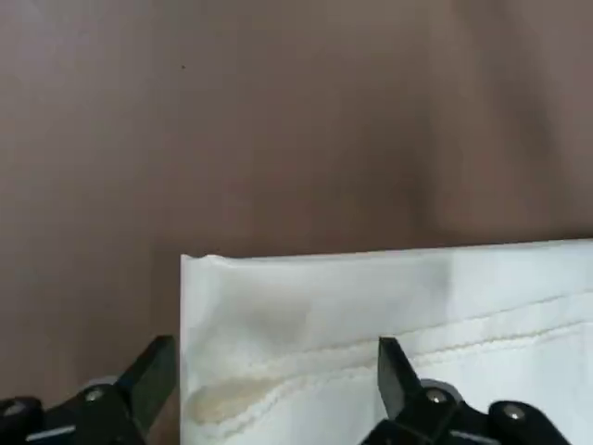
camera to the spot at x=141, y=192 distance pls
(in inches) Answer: About 6.8 inches.
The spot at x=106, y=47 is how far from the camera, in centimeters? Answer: About 17.5 centimeters from the camera.
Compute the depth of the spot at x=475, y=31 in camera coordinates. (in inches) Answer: Depth: 9.8 inches.
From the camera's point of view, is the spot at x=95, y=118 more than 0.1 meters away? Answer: yep
